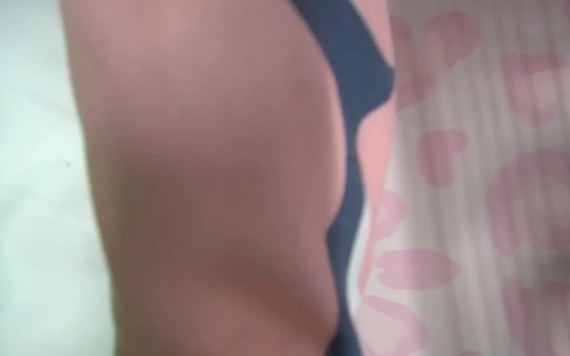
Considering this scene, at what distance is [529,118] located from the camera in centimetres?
21.8

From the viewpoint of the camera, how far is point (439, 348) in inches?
9.68

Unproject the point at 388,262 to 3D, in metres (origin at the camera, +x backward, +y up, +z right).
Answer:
(-0.258, -0.060, 0.077)

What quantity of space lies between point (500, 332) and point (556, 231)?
0.227 feet

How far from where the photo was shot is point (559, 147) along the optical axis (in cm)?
21.3

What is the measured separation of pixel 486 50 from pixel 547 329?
16.6 cm

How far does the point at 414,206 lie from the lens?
24.8 cm

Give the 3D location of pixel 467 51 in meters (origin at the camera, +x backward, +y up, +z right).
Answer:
(-0.230, 0.077, 0.117)

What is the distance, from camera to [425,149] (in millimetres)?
243

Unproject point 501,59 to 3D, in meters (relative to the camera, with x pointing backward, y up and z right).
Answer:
(-0.222, 0.069, 0.133)

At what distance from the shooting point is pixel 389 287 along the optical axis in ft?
0.847

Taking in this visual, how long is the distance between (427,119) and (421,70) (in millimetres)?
33

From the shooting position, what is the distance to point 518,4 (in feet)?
0.712

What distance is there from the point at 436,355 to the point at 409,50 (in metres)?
0.204

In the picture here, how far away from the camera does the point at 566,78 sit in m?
0.210

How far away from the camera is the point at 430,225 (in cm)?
24.5

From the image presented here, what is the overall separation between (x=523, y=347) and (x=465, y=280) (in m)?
0.047

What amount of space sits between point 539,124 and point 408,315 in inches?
5.69
